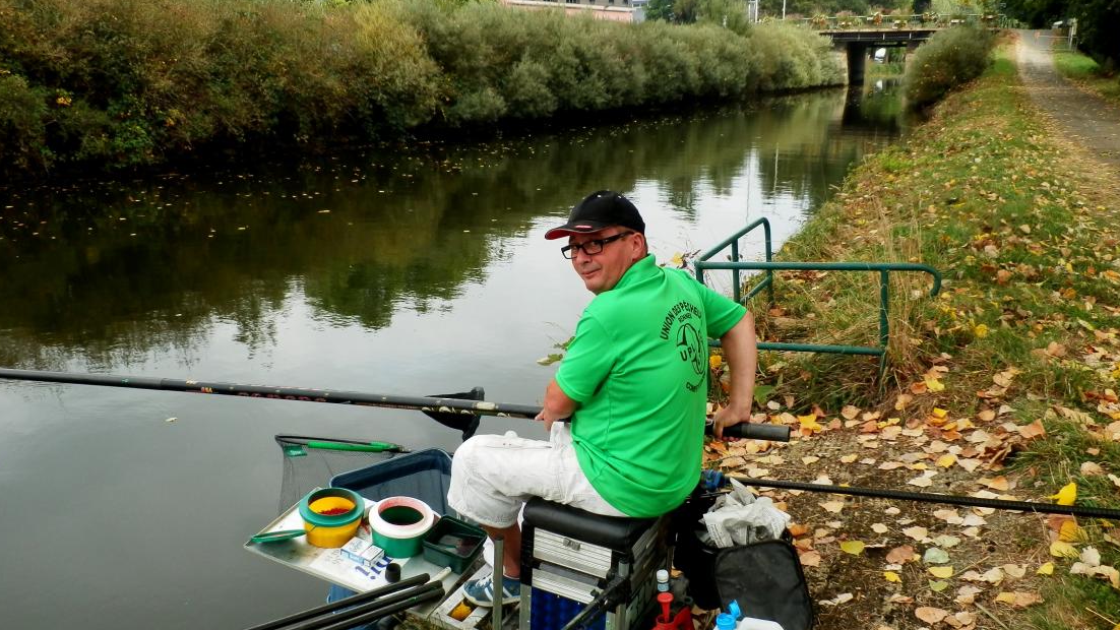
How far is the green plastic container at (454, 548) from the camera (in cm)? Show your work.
Edges: (426, 532), (480, 556)
Real span ≈ 25.0 cm
Span in pixels = √((480 - 426)² + (556 - 532)²) = 59 px
Focal length ≈ 930 px
Depth = focal length · real span / span in pixels = 930 · 25.0 / 59 = 394.1 cm
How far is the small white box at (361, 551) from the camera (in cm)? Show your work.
Edges: (340, 550), (382, 550)
Real span ≈ 17.9 cm
Span in pixels = 382 - 340 = 42 px
Depth = focal length · real span / span in pixels = 930 · 17.9 / 42 = 396.4 cm
